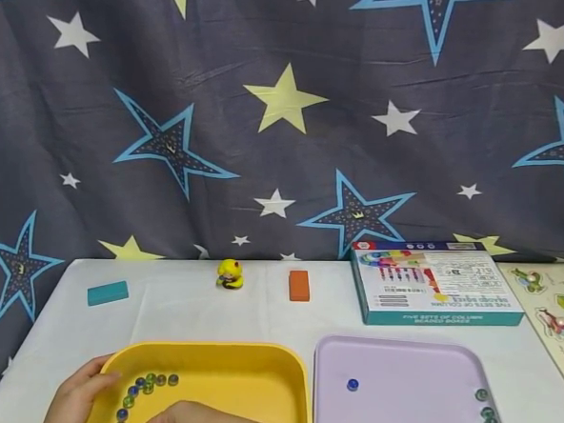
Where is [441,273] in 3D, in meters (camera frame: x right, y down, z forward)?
(0.246, 0.105, 0.706)

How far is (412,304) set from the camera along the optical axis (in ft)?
2.161

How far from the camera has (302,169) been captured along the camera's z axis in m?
0.672

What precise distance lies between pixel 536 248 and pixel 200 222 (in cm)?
55.8

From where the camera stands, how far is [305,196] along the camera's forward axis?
692 mm

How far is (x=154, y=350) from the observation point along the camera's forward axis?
56.4cm

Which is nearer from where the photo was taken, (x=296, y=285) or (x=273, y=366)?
(x=273, y=366)

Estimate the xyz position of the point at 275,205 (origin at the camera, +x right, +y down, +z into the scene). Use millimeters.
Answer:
(-11, -11, 674)

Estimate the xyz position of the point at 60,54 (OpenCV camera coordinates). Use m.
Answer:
(-0.284, -0.223, 0.556)

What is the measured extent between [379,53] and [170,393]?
0.530 meters

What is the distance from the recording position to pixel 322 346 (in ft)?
2.036

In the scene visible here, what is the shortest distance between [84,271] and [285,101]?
1.513 feet

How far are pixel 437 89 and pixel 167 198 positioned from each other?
43.7 cm

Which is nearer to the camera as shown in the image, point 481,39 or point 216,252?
point 481,39

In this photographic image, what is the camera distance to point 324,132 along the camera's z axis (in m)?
0.640

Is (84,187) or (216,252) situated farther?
(216,252)

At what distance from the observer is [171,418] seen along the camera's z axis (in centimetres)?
45.5

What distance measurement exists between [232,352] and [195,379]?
0.067 meters

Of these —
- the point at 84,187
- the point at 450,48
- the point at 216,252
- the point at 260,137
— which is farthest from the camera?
the point at 216,252

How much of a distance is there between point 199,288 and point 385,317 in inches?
11.43

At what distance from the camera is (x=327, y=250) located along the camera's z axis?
772 millimetres

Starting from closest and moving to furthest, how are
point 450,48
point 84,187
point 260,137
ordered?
point 450,48 → point 260,137 → point 84,187

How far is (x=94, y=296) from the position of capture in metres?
0.698
